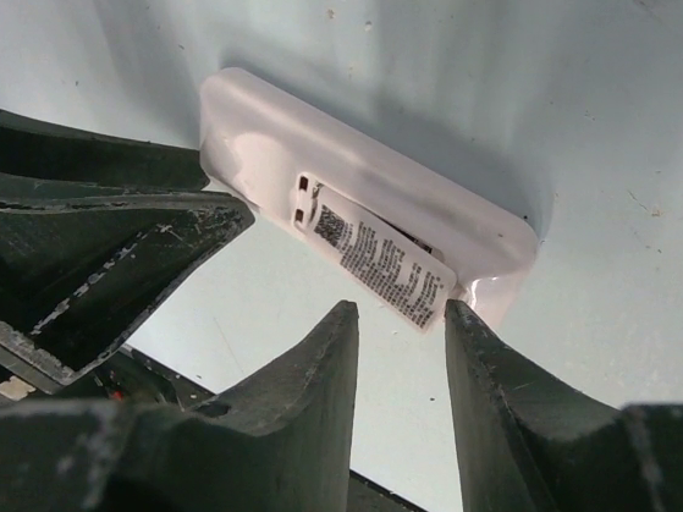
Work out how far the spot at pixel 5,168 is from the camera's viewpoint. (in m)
0.199 meters
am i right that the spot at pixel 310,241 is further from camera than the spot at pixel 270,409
Yes
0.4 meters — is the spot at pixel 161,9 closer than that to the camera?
Yes
